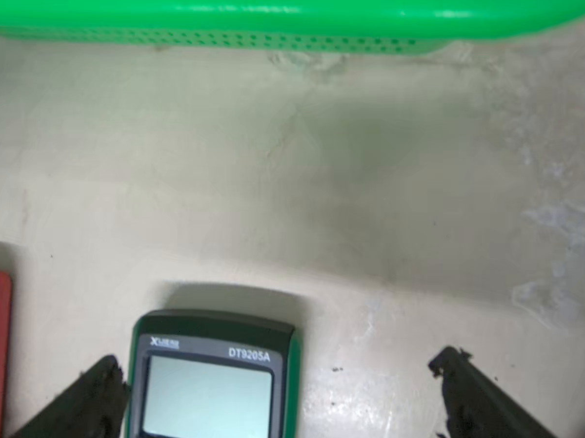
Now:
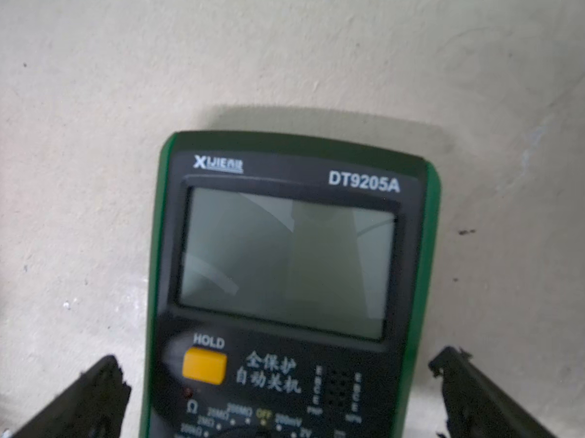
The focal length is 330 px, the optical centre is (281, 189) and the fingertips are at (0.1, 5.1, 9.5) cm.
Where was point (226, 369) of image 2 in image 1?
out of view
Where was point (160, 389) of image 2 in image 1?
out of view
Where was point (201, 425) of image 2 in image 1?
out of view
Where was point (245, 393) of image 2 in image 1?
out of view
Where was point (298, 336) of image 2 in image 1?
out of view
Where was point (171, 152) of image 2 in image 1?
[138, 332]
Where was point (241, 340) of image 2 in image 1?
out of view
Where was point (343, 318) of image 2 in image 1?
out of view
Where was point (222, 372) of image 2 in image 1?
out of view
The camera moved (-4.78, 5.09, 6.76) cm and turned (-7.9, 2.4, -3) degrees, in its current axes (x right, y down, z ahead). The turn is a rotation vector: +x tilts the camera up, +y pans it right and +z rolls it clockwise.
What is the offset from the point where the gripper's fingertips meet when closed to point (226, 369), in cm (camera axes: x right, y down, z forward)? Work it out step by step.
Same point in image 1: out of view, so can't triangulate
Depth by eye ≈ 10.0 cm
Right of the camera ≈ -1.7 cm
Down from the camera ≈ 5.1 cm
From the fingertips = (right, down, depth) - fingertips = (-1.7, 5.1, 10.0) - (0.1, 5.1, 9.5) = (-1.8, 0.0, 0.5) cm
Is that point where the fingertips would close? yes
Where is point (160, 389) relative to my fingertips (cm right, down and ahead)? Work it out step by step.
Same point in image 1: out of view, so can't triangulate
Depth by eye ≈ 10.3 cm
Right of the camera ≈ -3.8 cm
Down from the camera ≈ 5.8 cm
From the fingertips = (right, down, depth) - fingertips = (-3.8, 5.8, 10.3) - (0.1, 5.1, 9.5) = (-3.9, 0.7, 0.8) cm
Is that point where the fingertips would close? maybe
